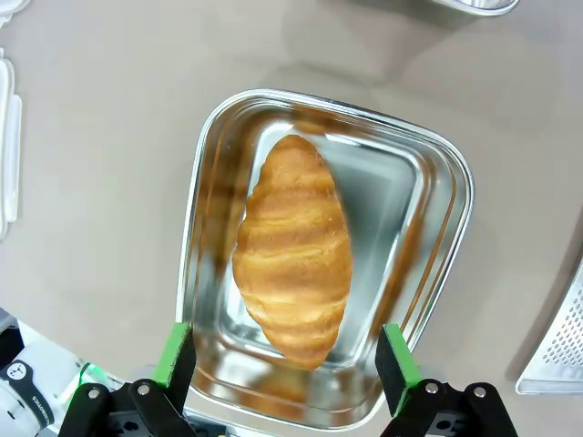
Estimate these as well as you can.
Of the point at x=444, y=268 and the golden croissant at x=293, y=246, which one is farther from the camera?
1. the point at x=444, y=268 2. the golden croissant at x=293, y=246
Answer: 2.
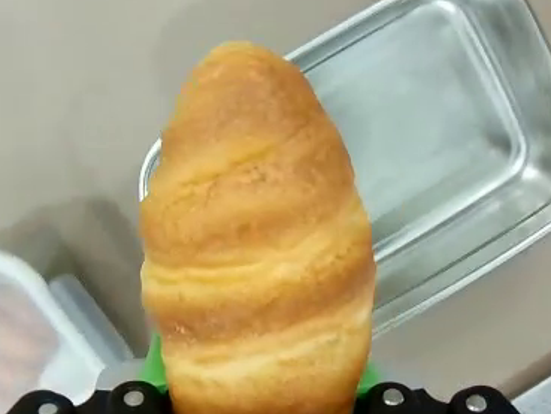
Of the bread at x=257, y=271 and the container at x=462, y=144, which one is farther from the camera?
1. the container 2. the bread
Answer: 1.
